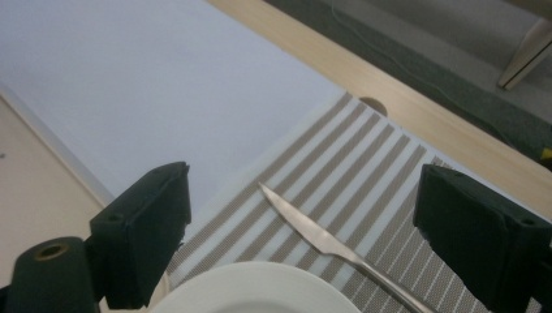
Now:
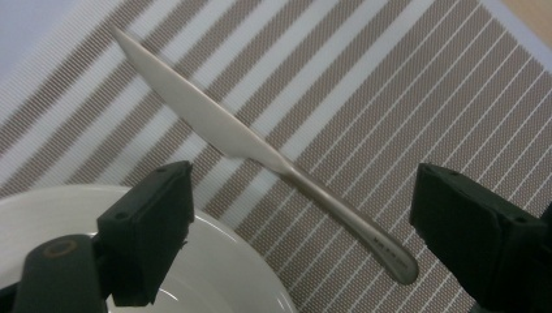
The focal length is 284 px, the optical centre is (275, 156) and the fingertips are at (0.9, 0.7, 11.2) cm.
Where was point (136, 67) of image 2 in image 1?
[270, 202]
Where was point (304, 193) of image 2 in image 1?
[373, 280]
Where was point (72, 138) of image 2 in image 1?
[233, 242]
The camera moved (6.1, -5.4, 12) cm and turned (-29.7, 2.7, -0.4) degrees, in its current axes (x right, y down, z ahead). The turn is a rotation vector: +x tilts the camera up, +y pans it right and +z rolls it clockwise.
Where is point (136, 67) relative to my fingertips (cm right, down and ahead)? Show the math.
Match in image 1: (270, 202)
Lens distortion: small
Without the rotation = (270, 202) rotated by (29.7, -2.7, 0.4) degrees = (256, 50)
Disparity in x = 256 − 136 = 120 px
Pixels from centre = 256 − 275 = -19 px
Depth = (focal length × move right − pixels from centre × move ahead) / disparity = (284 × 6.1 − (-19) × 12) / 120 = (1732.4 − (-228)) / 120 = 1960.4 / 120 = 16.3 cm
Right of the camera ≈ -8.1 cm
Down from the camera ≈ -5.2 cm
From the fingertips = (right, down, depth) − fingertips = (-8.1, -5.2, 16.3) − (0.9, 0.7, 11.2) = (-9.0, -5.9, 5.1) cm
If I closed now, would that point be between the fingertips? no
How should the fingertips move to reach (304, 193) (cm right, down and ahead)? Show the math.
Match in image 1: (373, 280)
Lens distortion: small
Without the rotation = (373, 280) rotated by (29.7, -2.7, 0.4) degrees = (351, 126)
Disparity in y = 126 − 193 = -67 px
Pixels from centre = 126 − 156 = -30 px
Depth = (focal length × move down − pixels from centre × move ahead) / disparity = (284 × (-5.4) − (-30) × 12) / (-67) = (-1533.6 − (-360)) / (-67) = -1173.6 / (-67) = 17.5 cm
Right of the camera = (x − centre x) × depth / focal length = (304 − 275) × 17.5 / 284 = 1.8 cm
Down from the camera = (y − centre y) × depth / focal length = (193 − 156) × 17.5 / 284 = 2.3 cm
From the fingertips = (right, down, depth) − fingertips = (1.8, 2.3, 17.5) − (0.9, 0.7, 11.2) = (0.9, 1.6, 6.3) cm
If I closed now, would that point be between the fingertips? no
